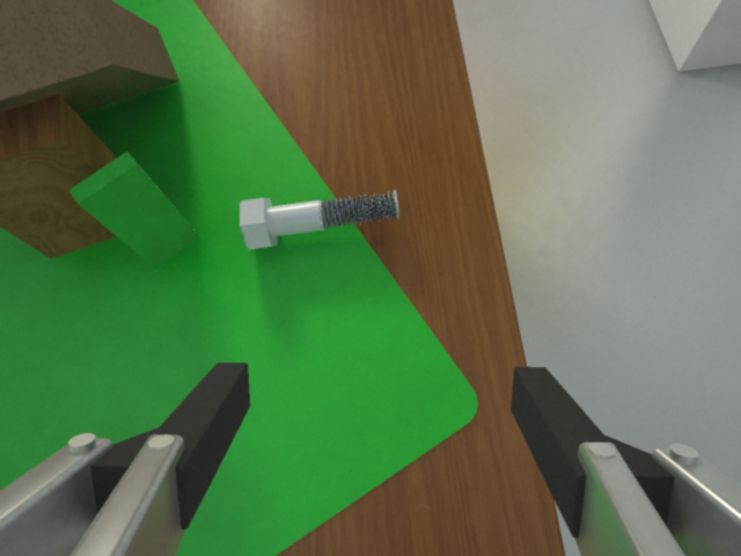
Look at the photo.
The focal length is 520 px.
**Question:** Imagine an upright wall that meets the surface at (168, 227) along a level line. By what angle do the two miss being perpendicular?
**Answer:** Roughly 90°

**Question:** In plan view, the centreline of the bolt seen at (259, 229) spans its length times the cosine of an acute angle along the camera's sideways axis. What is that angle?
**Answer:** Roughly 6°

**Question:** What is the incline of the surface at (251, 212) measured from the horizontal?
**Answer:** Roughly 0°

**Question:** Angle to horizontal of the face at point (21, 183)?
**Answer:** Roughly 90°

